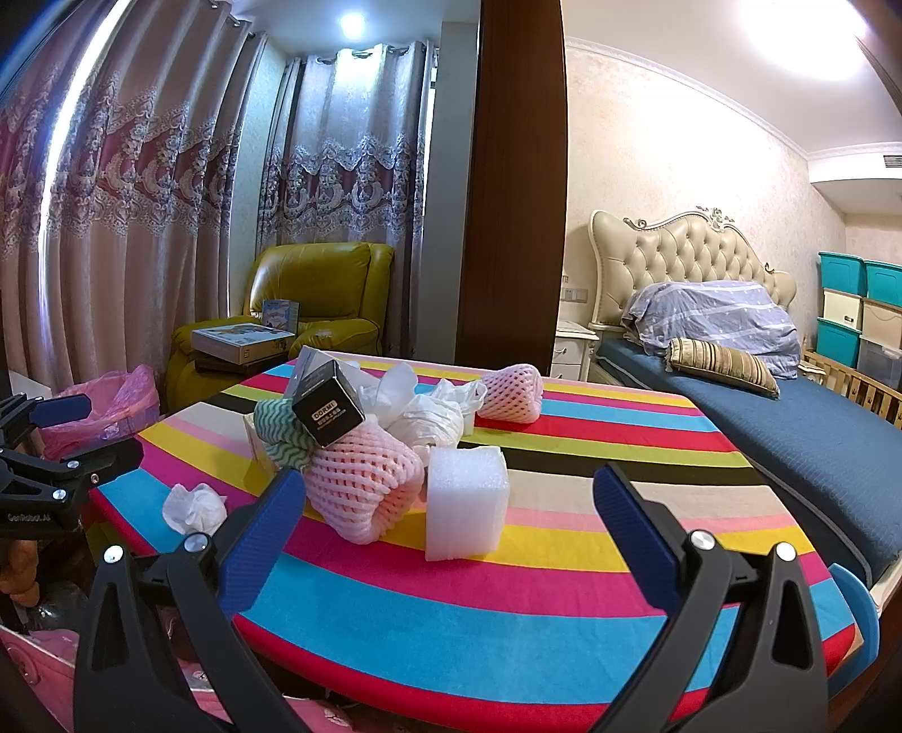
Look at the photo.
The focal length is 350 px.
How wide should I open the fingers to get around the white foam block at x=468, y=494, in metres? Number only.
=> 0.05
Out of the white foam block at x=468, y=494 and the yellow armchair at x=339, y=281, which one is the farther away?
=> yellow armchair
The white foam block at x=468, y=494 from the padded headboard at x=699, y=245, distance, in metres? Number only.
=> 2.40
